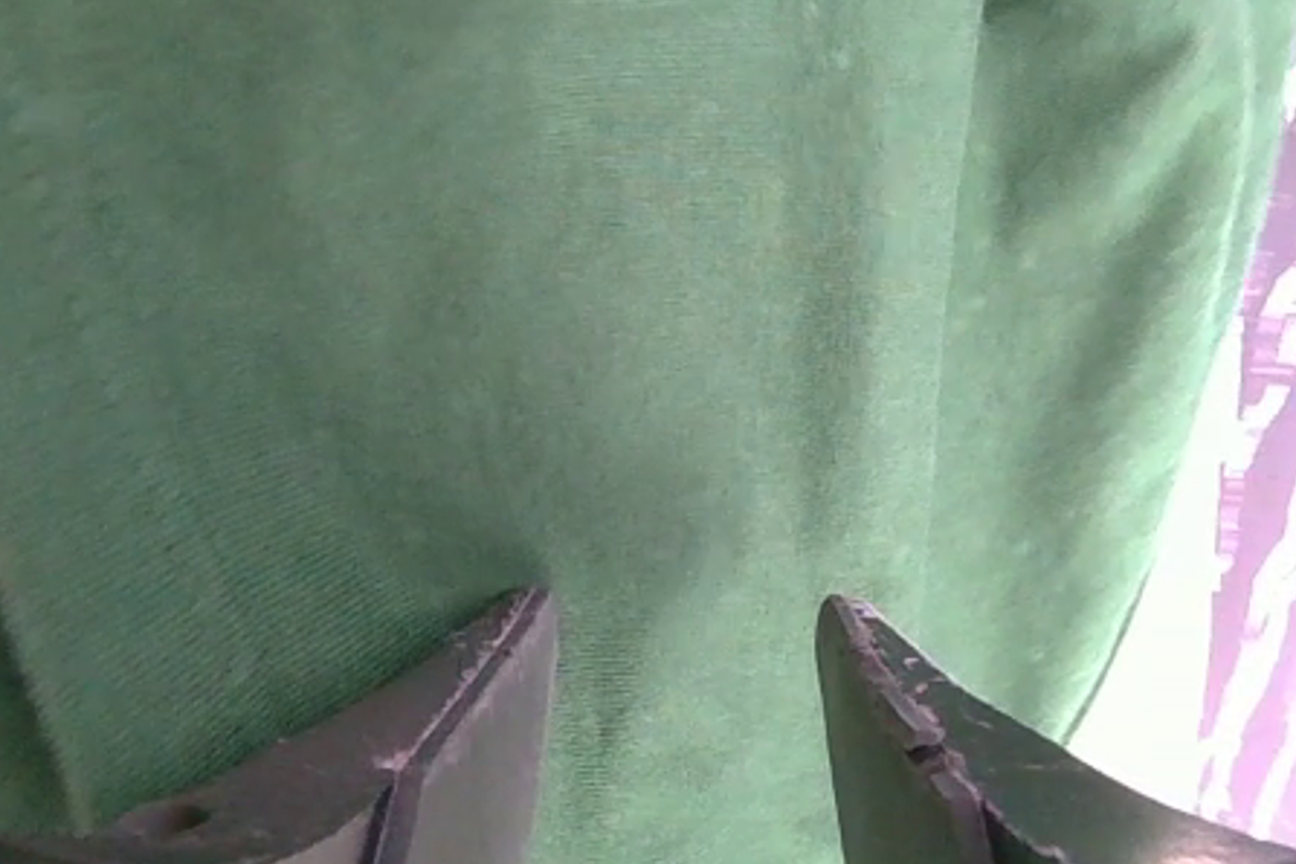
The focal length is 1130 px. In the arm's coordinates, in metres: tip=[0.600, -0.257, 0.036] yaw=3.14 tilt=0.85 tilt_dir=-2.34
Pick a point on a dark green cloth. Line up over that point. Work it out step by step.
Dark green cloth: at (343, 204)
Going straight down, the gripper lands at: (669, 616)
Gap right in the picture ~ -0.038 m
Gap up in the picture ~ 0.055 m
Picture right, in the arm's axes = (cos(yaw), sin(yaw)) = (cos(3.14), sin(3.14)) = (-1.000, 0.002)
Picture up, in the arm's axes = (-sin(yaw), cos(yaw)) = (-0.002, -1.000)
Move = gap right * picture right + gap up * picture up = -0.038 * (-1.000, 0.002) + 0.055 * (-0.002, -1.000) = (0.038, -0.055) m
Target = tip + move = (0.600, -0.257) + (0.038, -0.055) = (0.638, -0.312) m
Length of the move = sqrt(0.038**2 + (-0.055)**2) = 0.067 m
Lined up already (within 0.02 m)? 0.067 >= 0.02, so no
